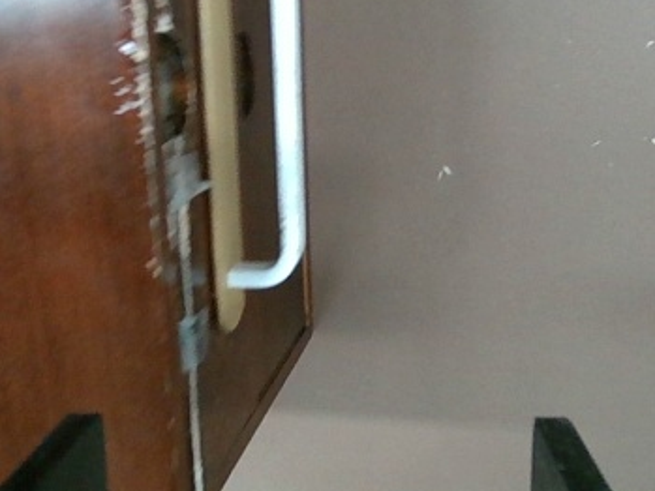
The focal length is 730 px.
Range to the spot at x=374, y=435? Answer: 49.2 cm
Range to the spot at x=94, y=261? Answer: 25.7 cm
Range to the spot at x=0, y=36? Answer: 24.1 cm
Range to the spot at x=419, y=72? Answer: 41.9 cm
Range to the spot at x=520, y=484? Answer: 47.9 cm
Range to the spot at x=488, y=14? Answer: 40.1 cm
